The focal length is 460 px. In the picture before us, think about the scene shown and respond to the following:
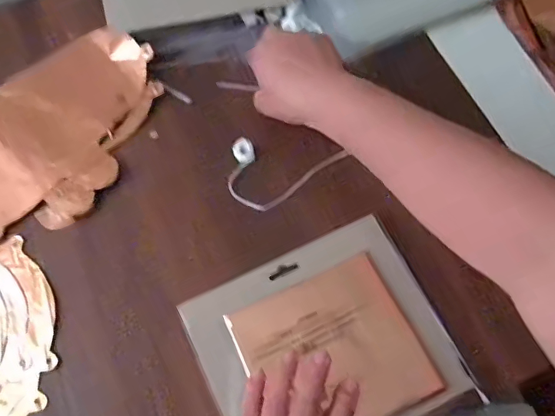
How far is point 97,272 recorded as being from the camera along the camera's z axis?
0.400m

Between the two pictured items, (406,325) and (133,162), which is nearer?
(406,325)

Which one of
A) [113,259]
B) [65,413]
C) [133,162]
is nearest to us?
[65,413]

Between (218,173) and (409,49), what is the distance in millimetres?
273

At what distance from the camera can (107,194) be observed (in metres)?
0.433

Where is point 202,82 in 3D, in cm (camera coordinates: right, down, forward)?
(-7.9, -13.0, 48.3)

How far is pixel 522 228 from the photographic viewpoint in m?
0.309

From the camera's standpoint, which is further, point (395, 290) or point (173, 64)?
point (173, 64)

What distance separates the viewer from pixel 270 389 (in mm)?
357

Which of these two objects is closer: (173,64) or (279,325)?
(279,325)

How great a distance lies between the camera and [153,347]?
0.380 m

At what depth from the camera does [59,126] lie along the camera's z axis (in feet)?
1.468

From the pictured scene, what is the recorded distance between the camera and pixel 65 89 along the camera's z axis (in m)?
0.462

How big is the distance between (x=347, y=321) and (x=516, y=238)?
149mm

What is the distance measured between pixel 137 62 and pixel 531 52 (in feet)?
1.384

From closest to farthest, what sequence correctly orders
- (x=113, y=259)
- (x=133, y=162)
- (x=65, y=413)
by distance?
1. (x=65, y=413)
2. (x=113, y=259)
3. (x=133, y=162)

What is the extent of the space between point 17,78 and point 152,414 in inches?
14.25

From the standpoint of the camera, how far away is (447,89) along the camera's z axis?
513 millimetres

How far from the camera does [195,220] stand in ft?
1.417

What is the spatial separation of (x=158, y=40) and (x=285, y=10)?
0.142m

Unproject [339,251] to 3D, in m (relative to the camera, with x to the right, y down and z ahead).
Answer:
(0.055, 0.039, 0.415)

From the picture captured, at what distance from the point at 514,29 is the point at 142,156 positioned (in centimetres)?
42.9

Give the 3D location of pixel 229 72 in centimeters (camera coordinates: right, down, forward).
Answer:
(-5.0, -14.2, 49.0)
